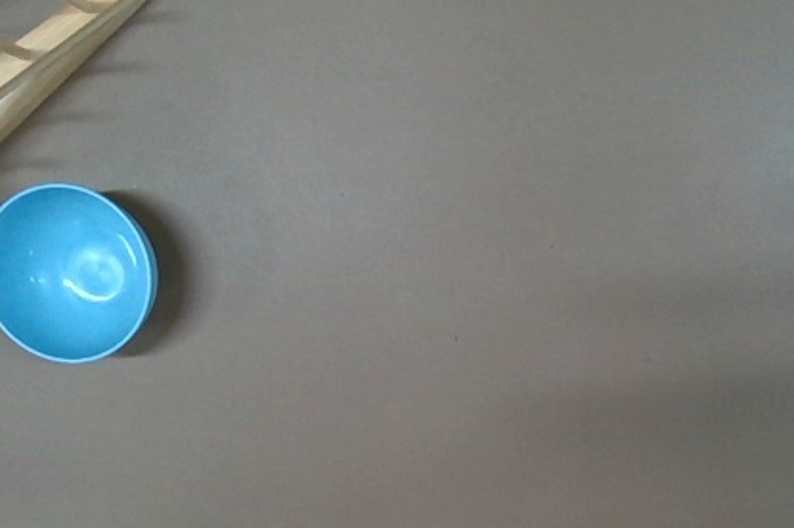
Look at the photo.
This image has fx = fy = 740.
> i wonder if the blue bowl is wider than 10 inches
1) No
2) Yes
1
> How far is the blue bowl from me, looking through this camera?
1) 41 inches
2) 23 inches
2
